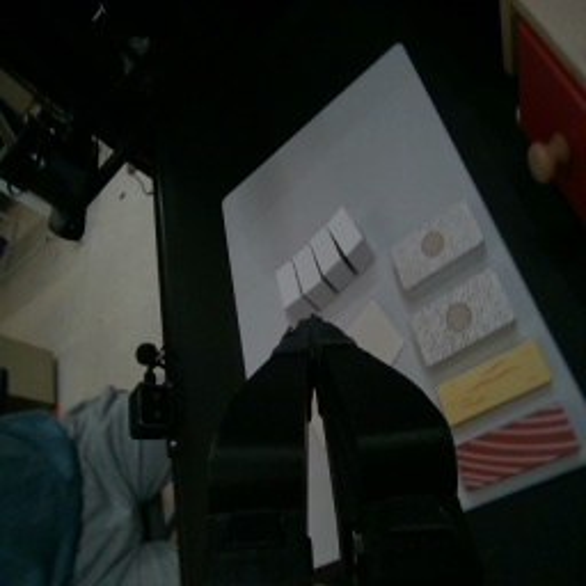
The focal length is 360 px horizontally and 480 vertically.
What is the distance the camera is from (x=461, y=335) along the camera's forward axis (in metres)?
0.292

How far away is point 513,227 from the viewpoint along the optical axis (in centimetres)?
30.2

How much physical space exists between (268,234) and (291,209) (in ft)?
0.120

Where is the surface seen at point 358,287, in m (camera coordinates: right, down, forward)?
(0.064, -0.003, 0.364)

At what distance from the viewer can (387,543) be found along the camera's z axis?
6.8 cm

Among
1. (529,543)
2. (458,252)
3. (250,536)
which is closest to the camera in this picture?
(250,536)

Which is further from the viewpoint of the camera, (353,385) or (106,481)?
(106,481)

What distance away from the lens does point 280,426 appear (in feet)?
0.259

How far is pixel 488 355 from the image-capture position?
285 mm

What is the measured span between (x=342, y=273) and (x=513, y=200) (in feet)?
0.516

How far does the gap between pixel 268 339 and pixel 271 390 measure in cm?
30.7

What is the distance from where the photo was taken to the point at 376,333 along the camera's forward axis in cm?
33.9

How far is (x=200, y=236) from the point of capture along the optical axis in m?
0.509

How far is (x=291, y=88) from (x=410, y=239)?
0.868 feet

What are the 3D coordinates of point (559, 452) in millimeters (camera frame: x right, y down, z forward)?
(182, 83, 244)

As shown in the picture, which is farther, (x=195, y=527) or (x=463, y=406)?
(x=195, y=527)

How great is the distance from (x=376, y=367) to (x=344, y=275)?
0.263 meters

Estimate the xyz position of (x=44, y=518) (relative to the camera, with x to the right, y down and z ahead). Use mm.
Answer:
(-357, 243, 508)

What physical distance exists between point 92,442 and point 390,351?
0.531 m

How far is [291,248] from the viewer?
1.375ft

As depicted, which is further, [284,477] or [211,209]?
[211,209]

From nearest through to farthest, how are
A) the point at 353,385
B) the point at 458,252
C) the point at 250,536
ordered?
the point at 250,536, the point at 353,385, the point at 458,252

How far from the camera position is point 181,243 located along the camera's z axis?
52.3 centimetres
